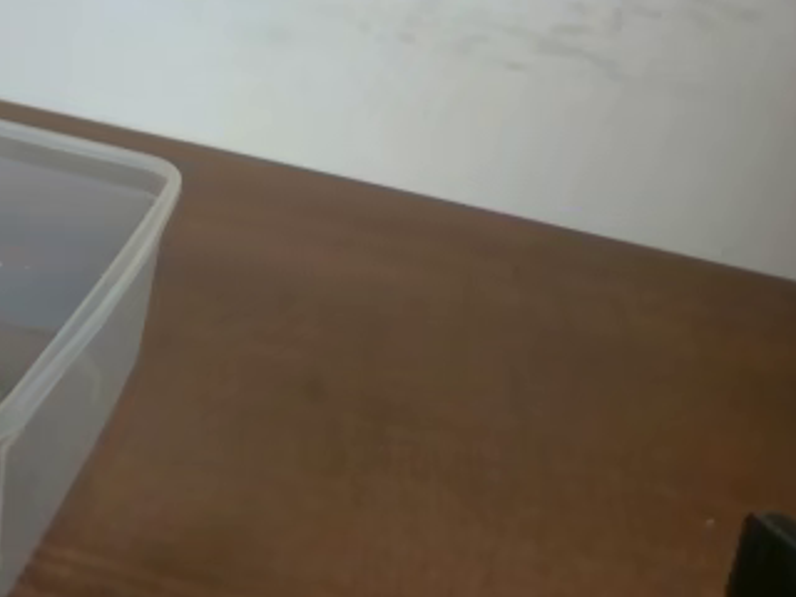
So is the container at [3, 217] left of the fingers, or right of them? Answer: left
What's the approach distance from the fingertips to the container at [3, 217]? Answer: approx. 26.5 cm
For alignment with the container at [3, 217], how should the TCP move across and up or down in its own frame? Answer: left 15.2 cm, then down 6.5 cm
